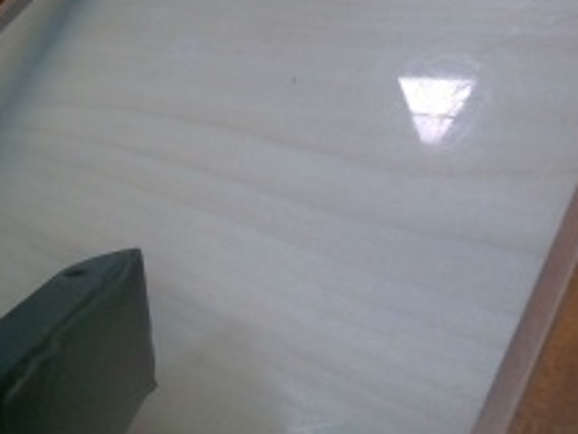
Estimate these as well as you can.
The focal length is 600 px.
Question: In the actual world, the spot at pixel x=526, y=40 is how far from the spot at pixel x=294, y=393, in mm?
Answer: 99

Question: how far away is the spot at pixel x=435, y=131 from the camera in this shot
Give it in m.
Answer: 0.143

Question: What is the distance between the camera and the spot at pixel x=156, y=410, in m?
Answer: 0.150

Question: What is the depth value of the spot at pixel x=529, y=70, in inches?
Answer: 5.4

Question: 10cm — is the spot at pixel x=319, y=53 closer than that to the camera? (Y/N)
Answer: N.

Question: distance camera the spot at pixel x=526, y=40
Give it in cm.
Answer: 14.0

